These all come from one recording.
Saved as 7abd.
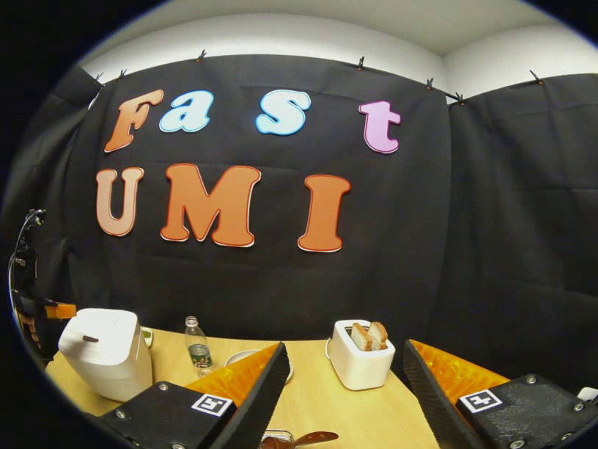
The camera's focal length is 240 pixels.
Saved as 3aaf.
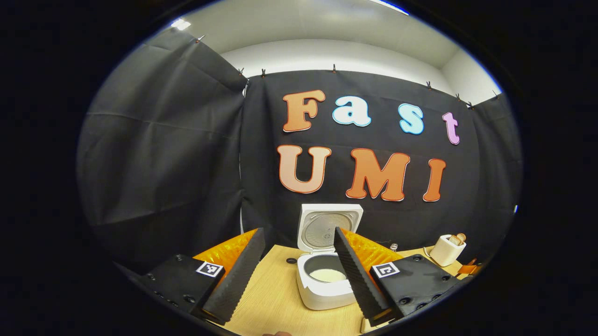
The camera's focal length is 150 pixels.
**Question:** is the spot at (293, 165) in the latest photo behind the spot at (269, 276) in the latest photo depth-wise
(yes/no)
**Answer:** yes

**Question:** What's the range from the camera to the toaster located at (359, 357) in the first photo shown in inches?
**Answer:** 17.2 inches

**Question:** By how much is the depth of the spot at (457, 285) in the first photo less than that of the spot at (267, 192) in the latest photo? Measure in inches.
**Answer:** 9.2 inches

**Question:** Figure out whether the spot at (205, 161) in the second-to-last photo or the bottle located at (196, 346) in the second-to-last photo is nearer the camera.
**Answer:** the bottle located at (196, 346) in the second-to-last photo

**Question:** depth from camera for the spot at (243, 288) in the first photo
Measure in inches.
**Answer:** 32.2 inches

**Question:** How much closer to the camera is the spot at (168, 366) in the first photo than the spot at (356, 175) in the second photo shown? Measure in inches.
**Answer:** 11.6 inches

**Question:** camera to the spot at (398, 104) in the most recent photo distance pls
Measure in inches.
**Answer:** 28.5 inches

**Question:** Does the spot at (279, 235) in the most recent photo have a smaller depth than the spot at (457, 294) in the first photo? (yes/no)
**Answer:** no

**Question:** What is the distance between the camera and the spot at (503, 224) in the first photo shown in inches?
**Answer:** 24.1 inches

